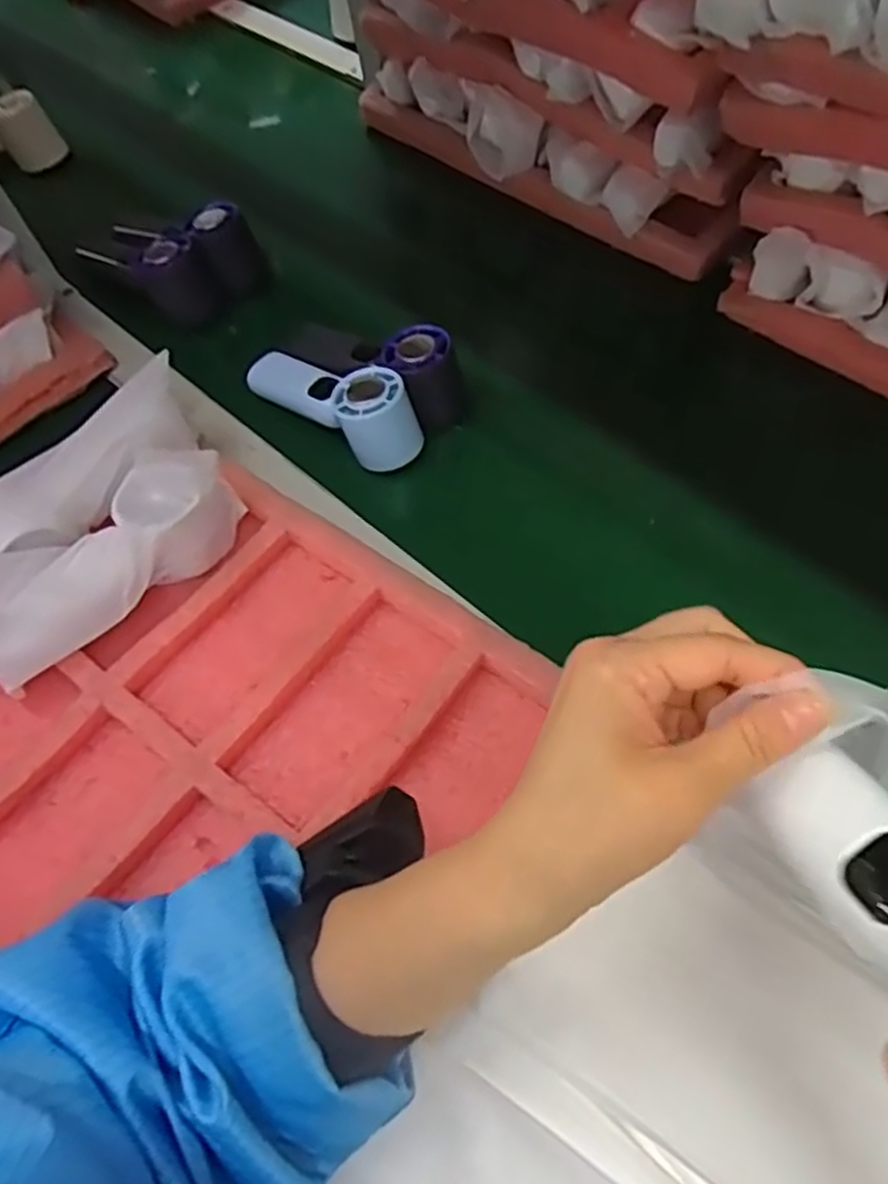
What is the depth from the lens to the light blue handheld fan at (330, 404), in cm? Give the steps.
Edges: (271, 350), (421, 453)
Actual span parallel to the image plane ~ 14.0 cm
Span in pixels = sqrt((421 - 271)**2 + (453 - 350)**2) = 182 px
Focal length ~ 760 px
Depth = focal length * actual span / span in pixels = 760 * 14.0 / 182 = 58.5 cm
